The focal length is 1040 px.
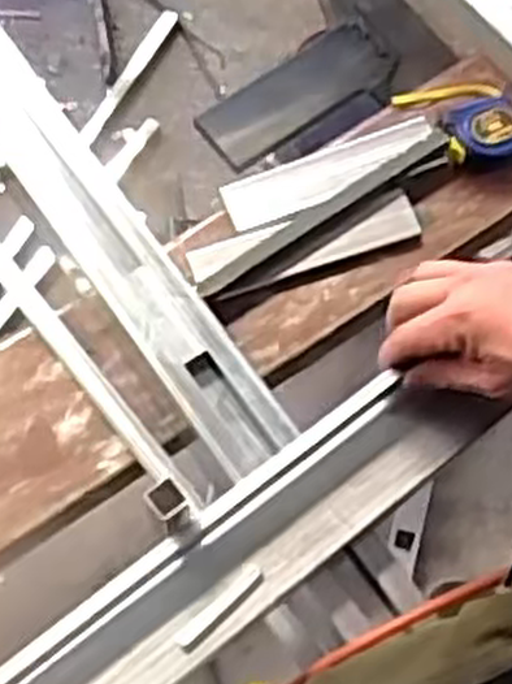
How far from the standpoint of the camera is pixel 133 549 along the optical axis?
57.22 inches

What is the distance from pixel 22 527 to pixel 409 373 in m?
0.328

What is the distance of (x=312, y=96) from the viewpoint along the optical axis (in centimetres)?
112.8

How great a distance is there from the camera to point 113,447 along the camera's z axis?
81.9cm

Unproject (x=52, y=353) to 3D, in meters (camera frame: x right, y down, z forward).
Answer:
(-0.165, 0.009, 0.844)

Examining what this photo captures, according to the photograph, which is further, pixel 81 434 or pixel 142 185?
pixel 142 185

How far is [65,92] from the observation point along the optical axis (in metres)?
1.681

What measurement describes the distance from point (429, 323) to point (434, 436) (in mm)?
94

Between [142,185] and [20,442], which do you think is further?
[142,185]

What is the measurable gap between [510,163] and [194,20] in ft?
3.213

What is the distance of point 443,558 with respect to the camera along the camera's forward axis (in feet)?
4.749

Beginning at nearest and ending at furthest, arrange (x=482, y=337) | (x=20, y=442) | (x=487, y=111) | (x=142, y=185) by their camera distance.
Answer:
(x=482, y=337)
(x=20, y=442)
(x=487, y=111)
(x=142, y=185)

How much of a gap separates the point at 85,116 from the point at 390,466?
115.7cm

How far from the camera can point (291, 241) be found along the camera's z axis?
85.9cm

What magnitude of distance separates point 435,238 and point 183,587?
38.5 cm

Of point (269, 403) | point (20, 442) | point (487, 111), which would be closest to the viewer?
point (269, 403)

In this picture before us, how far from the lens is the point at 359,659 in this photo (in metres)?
0.656

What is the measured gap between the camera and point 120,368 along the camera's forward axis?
84.0 centimetres

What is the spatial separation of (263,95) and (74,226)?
0.406m

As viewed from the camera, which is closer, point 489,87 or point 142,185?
point 489,87

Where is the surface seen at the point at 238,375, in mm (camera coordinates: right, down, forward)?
(-13, 23, 741)

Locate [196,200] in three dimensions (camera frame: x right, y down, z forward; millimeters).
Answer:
(-95, -228, 1671)

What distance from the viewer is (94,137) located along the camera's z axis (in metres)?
1.689
